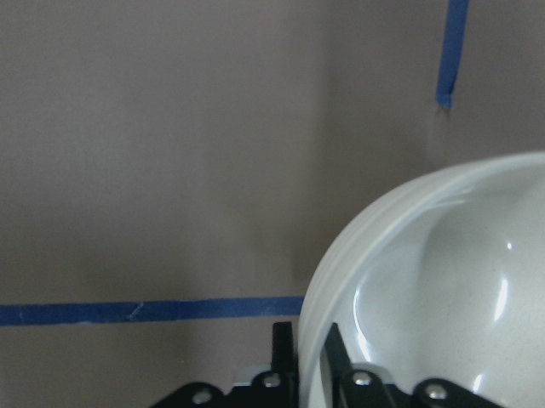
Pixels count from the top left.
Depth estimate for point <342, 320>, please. ~7.4 inches
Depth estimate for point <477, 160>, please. ~7.5 inches
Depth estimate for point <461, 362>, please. ~7.7 inches
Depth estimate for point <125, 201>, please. ~6.6 inches
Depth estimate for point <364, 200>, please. ~7.3 inches
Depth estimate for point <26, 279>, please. ~6.6 inches
